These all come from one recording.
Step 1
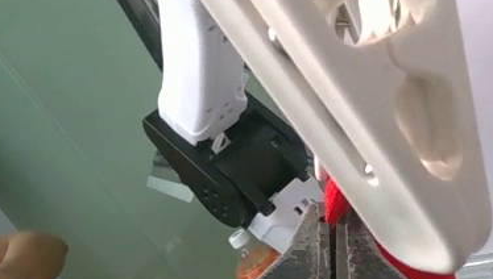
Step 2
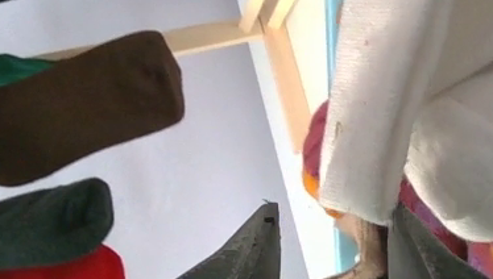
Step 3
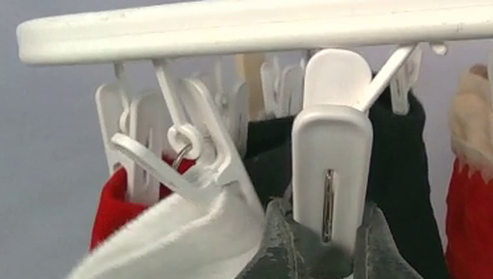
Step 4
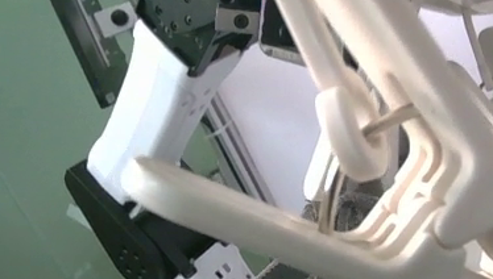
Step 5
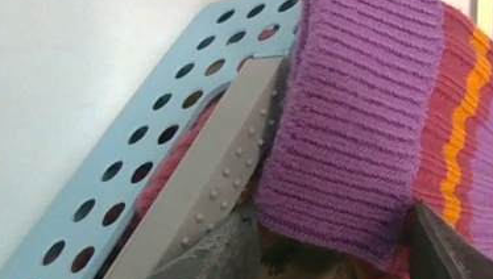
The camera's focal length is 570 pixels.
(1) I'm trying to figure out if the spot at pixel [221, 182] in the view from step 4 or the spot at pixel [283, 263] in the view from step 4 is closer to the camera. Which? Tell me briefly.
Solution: Looks like the spot at pixel [283, 263] in the view from step 4.
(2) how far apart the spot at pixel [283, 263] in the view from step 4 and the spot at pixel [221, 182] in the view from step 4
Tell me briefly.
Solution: That's roughly 78.4 cm.
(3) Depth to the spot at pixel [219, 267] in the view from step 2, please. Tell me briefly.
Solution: I'd say 10.2 cm.
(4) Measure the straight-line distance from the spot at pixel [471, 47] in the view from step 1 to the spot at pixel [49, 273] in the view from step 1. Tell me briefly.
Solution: Estimated: 95.6 cm.
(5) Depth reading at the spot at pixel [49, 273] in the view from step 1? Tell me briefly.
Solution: Looks like 122.2 cm.
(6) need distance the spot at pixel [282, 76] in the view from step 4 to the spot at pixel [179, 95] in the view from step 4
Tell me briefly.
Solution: 37.5 cm
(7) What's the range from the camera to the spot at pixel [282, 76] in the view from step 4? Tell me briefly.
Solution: Its depth is about 76.8 cm.
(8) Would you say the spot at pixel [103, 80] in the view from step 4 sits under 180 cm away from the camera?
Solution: yes
